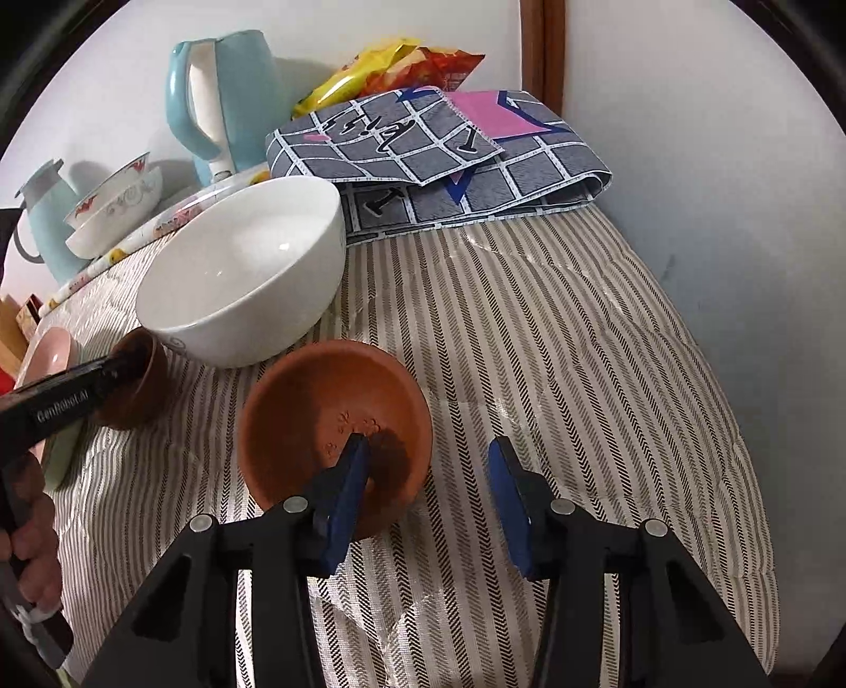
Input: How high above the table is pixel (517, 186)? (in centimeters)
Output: around 2.0cm
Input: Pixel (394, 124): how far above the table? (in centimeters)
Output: around 5.2cm
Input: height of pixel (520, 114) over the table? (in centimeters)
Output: around 5.9cm
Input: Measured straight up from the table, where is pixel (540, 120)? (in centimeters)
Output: around 5.5cm
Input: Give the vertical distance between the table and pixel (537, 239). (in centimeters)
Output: around 0.0cm
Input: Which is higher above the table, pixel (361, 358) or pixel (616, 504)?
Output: pixel (361, 358)
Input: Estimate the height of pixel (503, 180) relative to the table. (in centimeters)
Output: around 2.1cm
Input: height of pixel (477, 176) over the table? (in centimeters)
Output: around 2.1cm
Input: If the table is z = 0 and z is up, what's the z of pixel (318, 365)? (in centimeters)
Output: around 2.9cm
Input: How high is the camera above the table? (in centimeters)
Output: around 13.0cm
